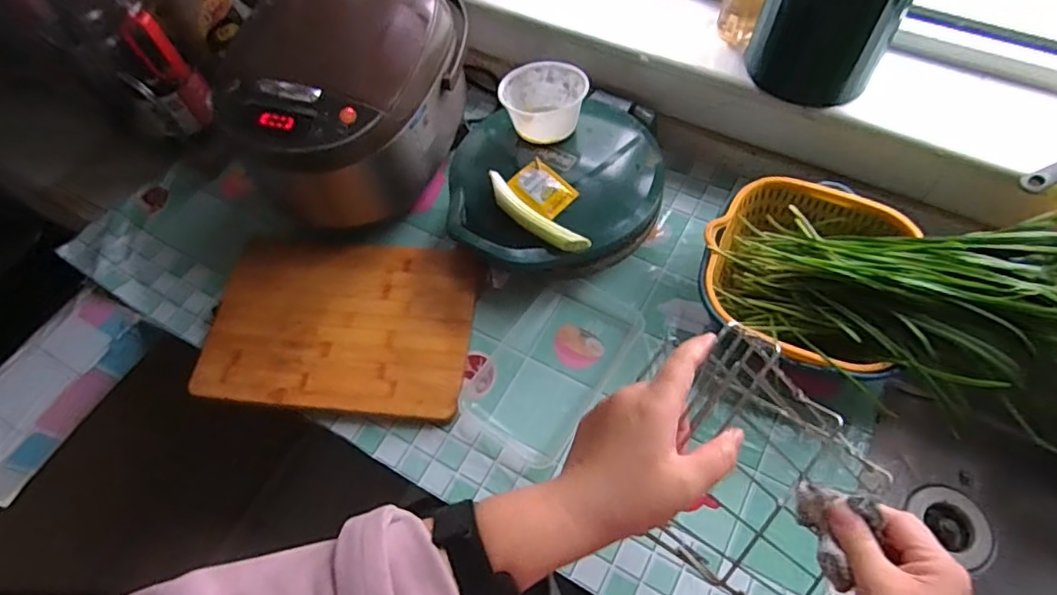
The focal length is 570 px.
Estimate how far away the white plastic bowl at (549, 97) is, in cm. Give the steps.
Opposite edges: (496, 90), (589, 90)
Physical size ≈ 12.4 cm
Size in the image = 589 − 496 = 93 px
Depth = focal length × physical size ÷ size in the image = 570 × 12.4 ÷ 93 = 76.0 cm
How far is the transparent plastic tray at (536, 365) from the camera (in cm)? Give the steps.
Opposite edges: (596, 288), (488, 455)
Physical size ≈ 25.8 cm
Size in the image = √((596 − 488)² + (455 − 288)²) = 199 px
Depth = focal length × physical size ÷ size in the image = 570 × 25.8 ÷ 199 = 73.9 cm
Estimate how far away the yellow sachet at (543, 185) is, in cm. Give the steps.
Opposite edges: (521, 168), (564, 210)
Physical size ≈ 7.5 cm
Size in the image = √((564 − 521)² + (210 − 168)²) = 60 px
Depth = focal length × physical size ÷ size in the image = 570 × 7.5 ÷ 60 = 71.2 cm
